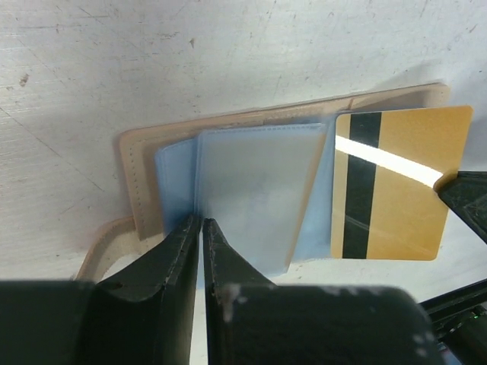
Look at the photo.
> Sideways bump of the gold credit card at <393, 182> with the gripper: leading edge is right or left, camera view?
right
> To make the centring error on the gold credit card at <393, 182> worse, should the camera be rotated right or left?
left
